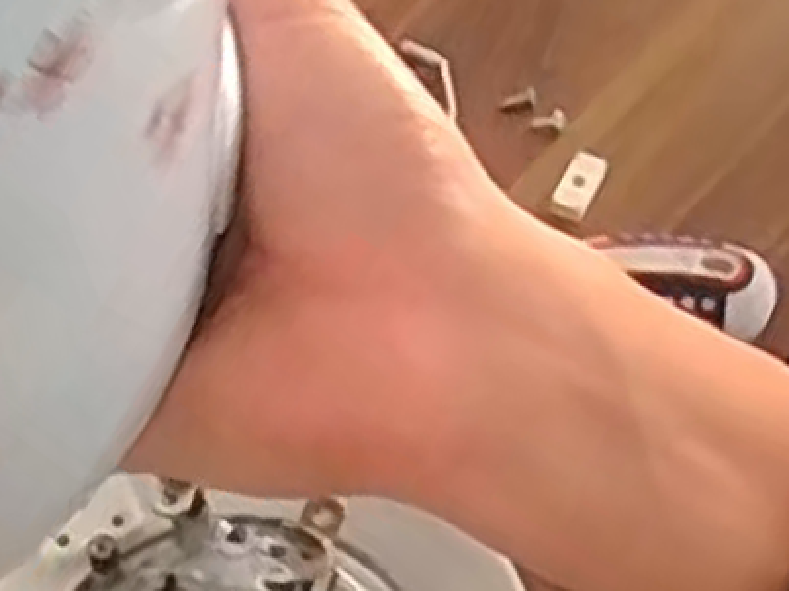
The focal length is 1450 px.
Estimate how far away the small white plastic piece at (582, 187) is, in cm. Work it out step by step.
Edges: (595, 154), (560, 219)
True size: about 2.6 cm
Size in the image = sqrt((595 - 560)^2 + (219 - 154)^2) = 74 px
Distance = focal length * true size / size in the image = 1450 * 2.6 / 74 = 50.9 cm
